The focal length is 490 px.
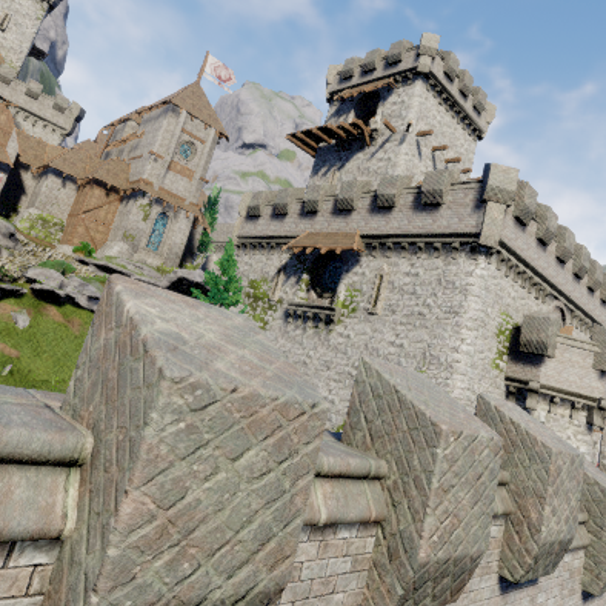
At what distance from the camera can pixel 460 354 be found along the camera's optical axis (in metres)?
22.3

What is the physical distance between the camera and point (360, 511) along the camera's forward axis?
4.67 metres

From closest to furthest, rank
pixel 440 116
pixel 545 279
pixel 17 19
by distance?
pixel 545 279 < pixel 440 116 < pixel 17 19

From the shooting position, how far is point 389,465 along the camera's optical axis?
5.05m

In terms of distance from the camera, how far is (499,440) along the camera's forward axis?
553cm

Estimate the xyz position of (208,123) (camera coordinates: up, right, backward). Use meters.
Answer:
(18.09, -9.38, -48.25)

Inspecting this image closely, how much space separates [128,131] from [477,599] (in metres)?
55.1

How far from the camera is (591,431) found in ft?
78.9

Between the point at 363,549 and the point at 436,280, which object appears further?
the point at 436,280

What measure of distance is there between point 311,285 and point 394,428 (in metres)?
26.0

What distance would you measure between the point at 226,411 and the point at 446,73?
40.7 metres

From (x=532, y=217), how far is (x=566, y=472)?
2090 centimetres

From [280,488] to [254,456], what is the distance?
13.6 inches

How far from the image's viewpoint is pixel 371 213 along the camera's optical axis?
91.1 ft

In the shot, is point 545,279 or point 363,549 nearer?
point 363,549

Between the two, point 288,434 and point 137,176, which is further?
point 137,176

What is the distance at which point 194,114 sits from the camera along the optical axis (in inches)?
1860

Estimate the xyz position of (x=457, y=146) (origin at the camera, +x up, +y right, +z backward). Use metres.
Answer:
(13.39, 13.26, -40.23)

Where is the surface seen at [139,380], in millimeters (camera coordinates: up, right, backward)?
(-425, -919, -2901)

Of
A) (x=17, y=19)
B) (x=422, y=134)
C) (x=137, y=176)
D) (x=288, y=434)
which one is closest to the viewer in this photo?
(x=288, y=434)

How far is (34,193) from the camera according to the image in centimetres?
4630

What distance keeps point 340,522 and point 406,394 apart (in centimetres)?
138

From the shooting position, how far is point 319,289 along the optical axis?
99.9 feet
